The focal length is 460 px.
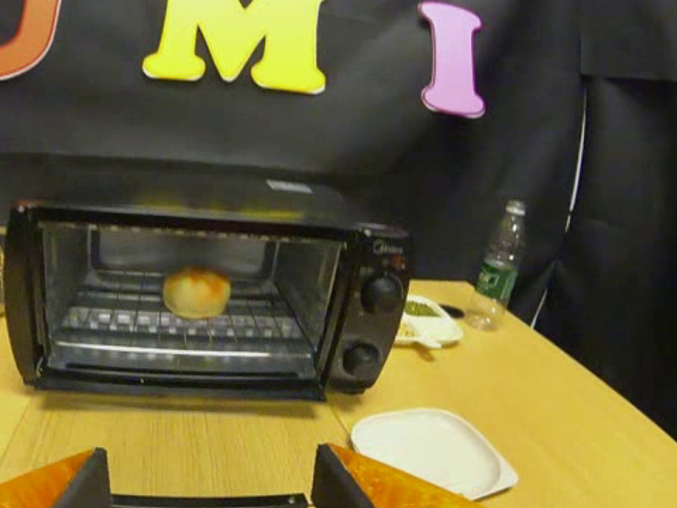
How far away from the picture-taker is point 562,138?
945 mm

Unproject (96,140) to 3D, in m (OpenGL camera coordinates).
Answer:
(-0.384, 0.217, -0.636)

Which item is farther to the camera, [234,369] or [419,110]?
[419,110]

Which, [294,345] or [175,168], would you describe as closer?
[294,345]

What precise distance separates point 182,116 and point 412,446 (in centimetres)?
64.1

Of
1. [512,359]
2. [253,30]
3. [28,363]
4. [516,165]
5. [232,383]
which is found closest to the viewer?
[28,363]

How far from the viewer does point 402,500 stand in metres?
0.11

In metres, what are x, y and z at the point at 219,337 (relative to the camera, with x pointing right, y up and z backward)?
(-0.107, -0.088, -0.395)

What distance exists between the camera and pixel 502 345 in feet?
1.94

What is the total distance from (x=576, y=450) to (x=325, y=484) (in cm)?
37.3

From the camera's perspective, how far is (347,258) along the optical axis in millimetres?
356

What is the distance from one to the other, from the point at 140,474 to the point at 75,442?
60 millimetres

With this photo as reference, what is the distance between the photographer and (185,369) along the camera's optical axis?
0.35 meters

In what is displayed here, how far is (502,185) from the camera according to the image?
0.96 metres

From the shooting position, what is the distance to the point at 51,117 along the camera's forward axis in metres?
0.59

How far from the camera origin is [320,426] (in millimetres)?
361

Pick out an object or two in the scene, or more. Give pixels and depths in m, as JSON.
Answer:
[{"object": "electric oven", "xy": [203, 297], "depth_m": 0.408}, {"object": "bottle", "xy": [495, 264], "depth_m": 0.599}]

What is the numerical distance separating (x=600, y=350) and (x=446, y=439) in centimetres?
86.5
